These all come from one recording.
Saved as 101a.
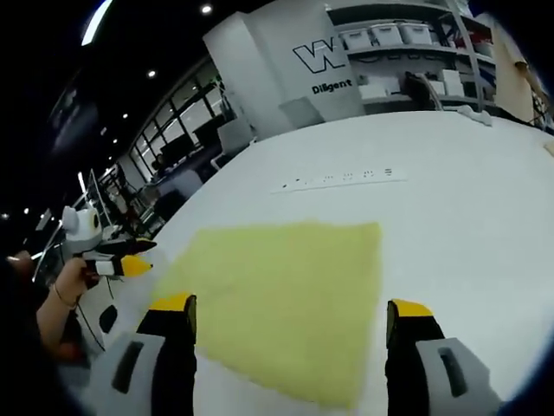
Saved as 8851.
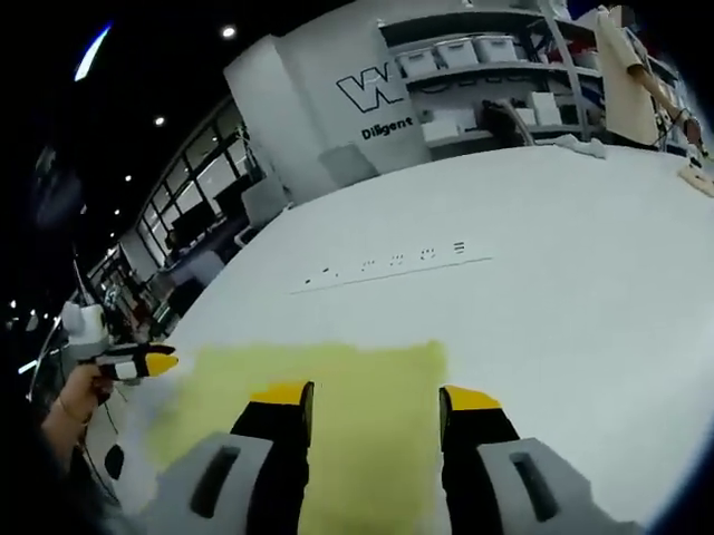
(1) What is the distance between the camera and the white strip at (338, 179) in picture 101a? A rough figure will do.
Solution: approx. 35 centimeters
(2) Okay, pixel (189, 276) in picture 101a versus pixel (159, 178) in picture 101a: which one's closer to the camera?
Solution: pixel (189, 276) in picture 101a
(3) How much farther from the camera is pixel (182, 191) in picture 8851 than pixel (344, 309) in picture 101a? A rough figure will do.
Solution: 296 centimeters
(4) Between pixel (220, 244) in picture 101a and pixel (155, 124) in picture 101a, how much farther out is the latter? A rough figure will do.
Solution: approx. 306 centimeters
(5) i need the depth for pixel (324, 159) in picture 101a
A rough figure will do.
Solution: approx. 46 centimeters
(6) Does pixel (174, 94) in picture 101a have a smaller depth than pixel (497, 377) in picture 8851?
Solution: no
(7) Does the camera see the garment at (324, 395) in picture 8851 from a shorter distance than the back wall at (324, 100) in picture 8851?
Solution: yes
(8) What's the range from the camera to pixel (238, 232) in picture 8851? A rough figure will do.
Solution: approx. 191 centimeters
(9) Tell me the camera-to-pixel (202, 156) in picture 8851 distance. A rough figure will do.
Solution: approx. 273 centimeters
